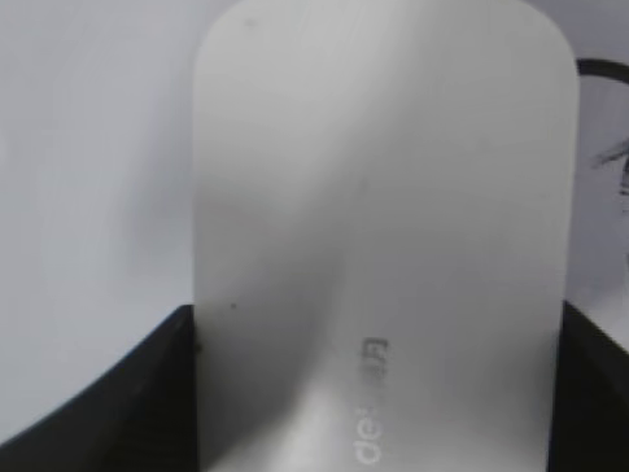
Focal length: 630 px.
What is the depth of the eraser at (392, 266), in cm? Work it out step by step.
Real size ≈ 6.3 cm
Endpoints: (195, 266), (566, 266)
Size in pixels = 566 - 195 = 371 px
Distance = focal length * real size / size in pixels = 630 * 6.3 / 371 = 10.7 cm
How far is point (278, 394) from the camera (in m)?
0.111
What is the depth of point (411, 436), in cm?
11.0
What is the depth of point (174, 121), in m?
0.147
